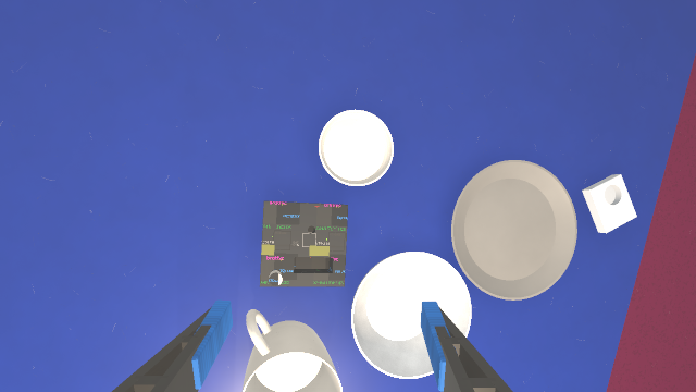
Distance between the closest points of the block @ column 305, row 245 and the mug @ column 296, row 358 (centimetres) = 2.6 centimeters
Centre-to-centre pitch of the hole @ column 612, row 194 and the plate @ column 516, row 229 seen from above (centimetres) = 16.3 centimeters
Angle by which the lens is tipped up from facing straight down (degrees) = 11°
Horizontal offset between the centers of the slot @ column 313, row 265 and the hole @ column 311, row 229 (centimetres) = 3.9 centimeters
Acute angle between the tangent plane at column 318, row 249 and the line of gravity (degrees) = 90°
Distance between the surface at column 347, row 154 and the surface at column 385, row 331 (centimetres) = 23.4 centimeters
